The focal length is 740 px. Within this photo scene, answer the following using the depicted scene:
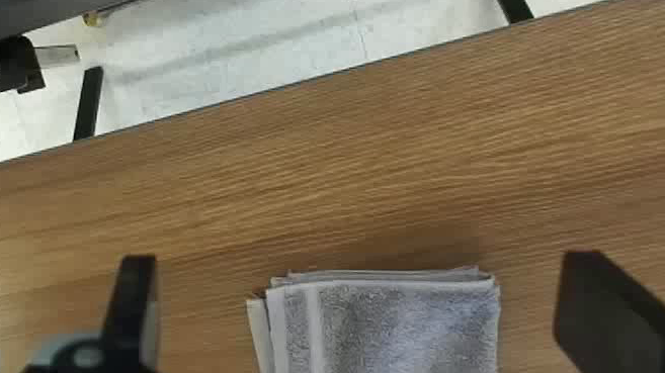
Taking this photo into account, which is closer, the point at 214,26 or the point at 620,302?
the point at 620,302

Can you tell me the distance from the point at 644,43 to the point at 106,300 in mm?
426

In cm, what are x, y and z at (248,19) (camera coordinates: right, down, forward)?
(-13.7, -27.0, 119.9)

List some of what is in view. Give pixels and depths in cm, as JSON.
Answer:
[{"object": "table", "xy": [399, 147], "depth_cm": 54.0}]

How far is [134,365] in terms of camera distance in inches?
4.20

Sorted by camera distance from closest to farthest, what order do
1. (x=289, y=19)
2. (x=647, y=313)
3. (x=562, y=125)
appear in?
1. (x=647, y=313)
2. (x=562, y=125)
3. (x=289, y=19)

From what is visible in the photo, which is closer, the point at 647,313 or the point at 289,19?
the point at 647,313

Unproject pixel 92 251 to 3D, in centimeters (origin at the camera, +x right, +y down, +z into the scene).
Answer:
(-19.0, 5.1, 57.0)

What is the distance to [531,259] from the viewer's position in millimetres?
553

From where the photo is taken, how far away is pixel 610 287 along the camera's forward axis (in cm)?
14.4

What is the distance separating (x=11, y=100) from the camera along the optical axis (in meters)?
1.257

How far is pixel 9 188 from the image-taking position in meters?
0.564

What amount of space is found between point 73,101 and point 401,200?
34.41 inches

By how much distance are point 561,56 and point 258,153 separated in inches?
8.52

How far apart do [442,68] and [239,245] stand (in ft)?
0.645

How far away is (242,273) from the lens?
0.568 m

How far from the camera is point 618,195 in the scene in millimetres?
539

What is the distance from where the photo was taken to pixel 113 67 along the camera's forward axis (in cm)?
122.8
